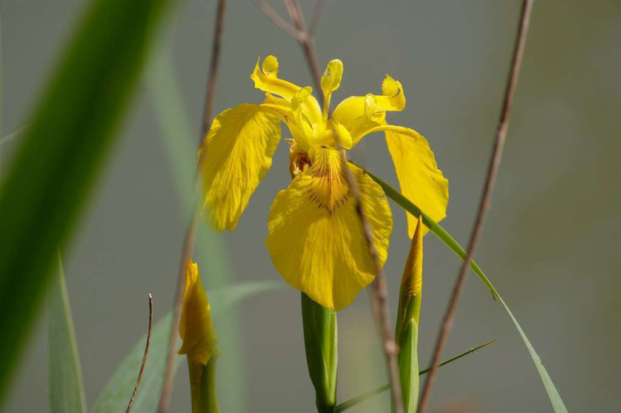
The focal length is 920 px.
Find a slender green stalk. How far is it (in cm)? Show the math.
Position in the image: (387, 387)
Opposite edges: (334, 410), (494, 339)
Apparent size = √((494 − 334)² + (410 − 339)²) = 175 px
Real size ≈ 6.7 cm
Distance from the camera = focal length × real size / apparent size = 920 × 6.7 / 175 = 35.2 cm
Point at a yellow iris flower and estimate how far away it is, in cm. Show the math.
Position in the image: (318, 179)
Opposite edges: (236, 106), (387, 242)
Apparent size = √((387 − 236)² + (242 − 106)²) = 203 px
Real size ≈ 8.4 cm
Distance from the camera = focal length × real size / apparent size = 920 × 8.4 / 203 = 38.1 cm
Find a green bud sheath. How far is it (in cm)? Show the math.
Position in the image: (320, 351)
Opposite edges: (308, 296), (328, 412)
Apparent size = √((328 − 308)² + (412 − 296)²) = 118 px
Real size ≈ 4.7 cm
Distance from the camera = focal length × real size / apparent size = 920 × 4.7 / 118 = 36.6 cm
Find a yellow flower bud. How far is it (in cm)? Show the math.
Position in the image: (412, 281)
Opposite edges: (397, 339), (419, 217)
Apparent size = √((419 − 397)² + (339 − 217)²) = 124 px
Real size ≈ 4.8 cm
Distance from the camera = focal length × real size / apparent size = 920 × 4.8 / 124 = 35.6 cm
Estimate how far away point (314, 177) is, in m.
0.369
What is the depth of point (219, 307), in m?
0.439
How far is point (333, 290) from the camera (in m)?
0.344
